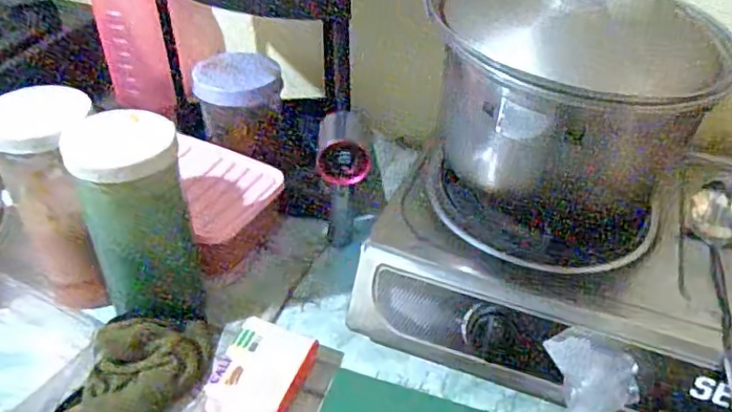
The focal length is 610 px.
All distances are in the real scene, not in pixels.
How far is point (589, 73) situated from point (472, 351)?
29.4 cm

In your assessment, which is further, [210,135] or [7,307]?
[210,135]

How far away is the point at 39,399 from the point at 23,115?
0.248 m

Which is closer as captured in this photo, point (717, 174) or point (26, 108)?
point (26, 108)

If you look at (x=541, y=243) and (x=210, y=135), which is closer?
(x=541, y=243)

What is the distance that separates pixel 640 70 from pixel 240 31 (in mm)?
568

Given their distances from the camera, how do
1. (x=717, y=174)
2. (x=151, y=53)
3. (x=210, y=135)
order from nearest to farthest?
(x=717, y=174) < (x=210, y=135) < (x=151, y=53)

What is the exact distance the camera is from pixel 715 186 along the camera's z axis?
598mm

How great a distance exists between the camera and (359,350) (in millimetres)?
606

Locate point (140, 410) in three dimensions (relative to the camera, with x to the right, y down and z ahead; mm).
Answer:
(-198, 180, 543)

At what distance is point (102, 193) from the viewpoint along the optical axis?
53.3cm

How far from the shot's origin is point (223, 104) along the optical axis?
75.5 centimetres

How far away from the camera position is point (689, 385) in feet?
1.631

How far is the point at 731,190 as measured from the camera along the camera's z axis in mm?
595

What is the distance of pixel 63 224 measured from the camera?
598mm

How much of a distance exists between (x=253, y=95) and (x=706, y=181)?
52.5 cm

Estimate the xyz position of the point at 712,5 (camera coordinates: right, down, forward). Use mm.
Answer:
(393, -227, 675)

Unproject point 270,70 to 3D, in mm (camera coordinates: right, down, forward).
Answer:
(-119, -168, 767)

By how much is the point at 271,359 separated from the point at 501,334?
0.698 feet

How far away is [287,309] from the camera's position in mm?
648

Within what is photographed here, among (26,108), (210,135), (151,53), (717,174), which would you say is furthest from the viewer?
(151,53)

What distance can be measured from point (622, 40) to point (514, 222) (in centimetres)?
20.4

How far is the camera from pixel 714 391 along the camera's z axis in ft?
1.614
